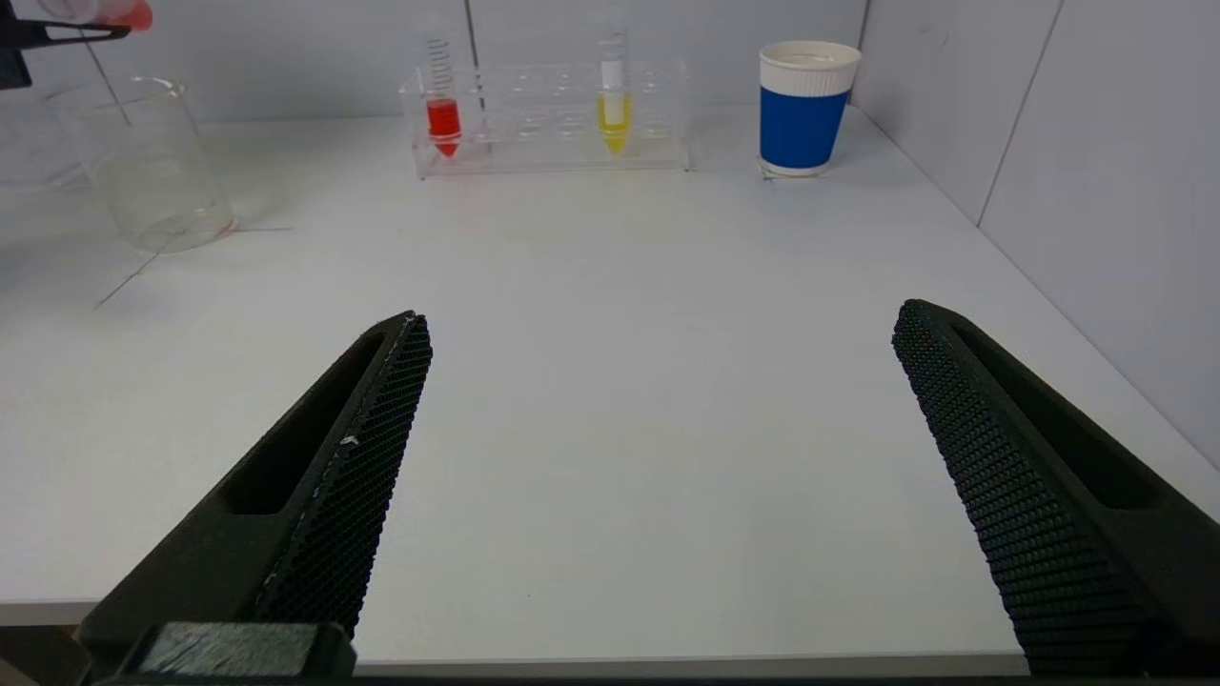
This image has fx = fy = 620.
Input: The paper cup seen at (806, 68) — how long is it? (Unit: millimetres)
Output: 109 mm
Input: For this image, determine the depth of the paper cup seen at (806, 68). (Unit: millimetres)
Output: 456 mm
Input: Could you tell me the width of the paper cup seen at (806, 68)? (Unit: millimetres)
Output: 63 mm
